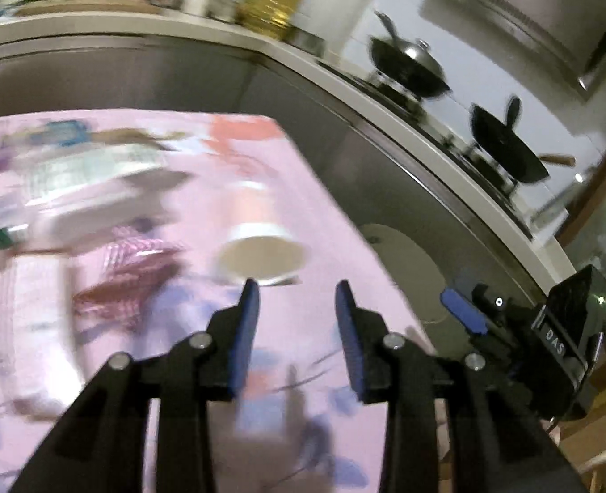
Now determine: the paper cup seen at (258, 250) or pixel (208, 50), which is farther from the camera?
Pixel (208, 50), by depth.

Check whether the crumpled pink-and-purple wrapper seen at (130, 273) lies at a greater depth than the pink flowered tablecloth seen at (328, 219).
no

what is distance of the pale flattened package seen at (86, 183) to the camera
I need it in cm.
Close to 15.1 cm.

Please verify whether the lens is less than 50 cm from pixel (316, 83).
no

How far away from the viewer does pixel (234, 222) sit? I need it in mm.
Its depth is about 214 mm.

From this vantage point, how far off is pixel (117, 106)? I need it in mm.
Its depth is about 488 mm.

